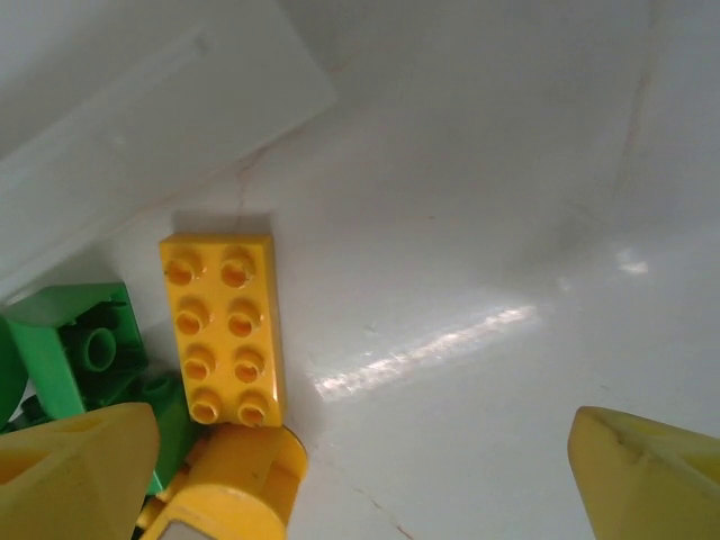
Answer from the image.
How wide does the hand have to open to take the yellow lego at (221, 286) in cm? 3.1 cm
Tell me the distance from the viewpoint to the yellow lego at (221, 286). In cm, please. 13.0 cm
